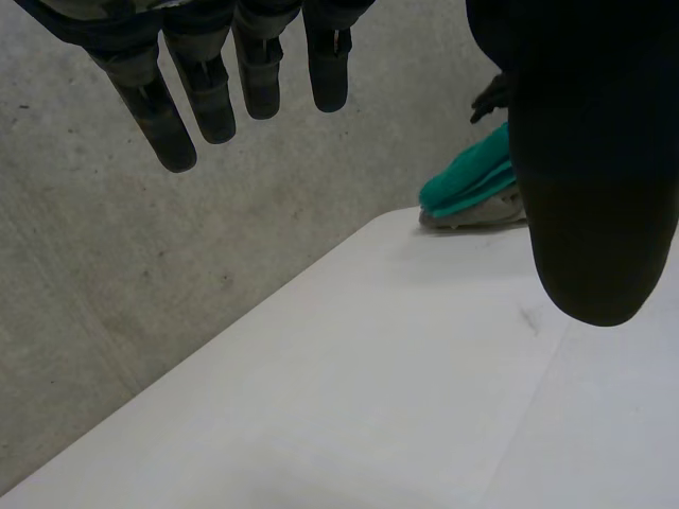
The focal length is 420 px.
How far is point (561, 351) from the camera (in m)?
0.35
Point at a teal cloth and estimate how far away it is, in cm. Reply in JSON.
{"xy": [480, 172], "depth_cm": 58.6}
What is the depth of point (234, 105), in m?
0.77
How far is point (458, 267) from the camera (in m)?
0.57
